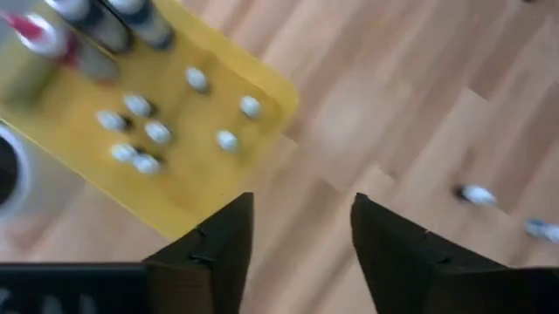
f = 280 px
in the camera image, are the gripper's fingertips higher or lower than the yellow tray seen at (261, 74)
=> lower
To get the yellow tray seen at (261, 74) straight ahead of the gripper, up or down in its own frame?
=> up
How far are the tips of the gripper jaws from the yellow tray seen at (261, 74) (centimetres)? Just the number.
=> 25.4
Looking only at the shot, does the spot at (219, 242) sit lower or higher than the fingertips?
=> lower
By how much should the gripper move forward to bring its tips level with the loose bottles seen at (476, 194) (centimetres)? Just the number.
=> 17.8
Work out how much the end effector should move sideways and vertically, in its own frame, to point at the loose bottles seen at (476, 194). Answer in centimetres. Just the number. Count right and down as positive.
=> (20.1, 8.4)
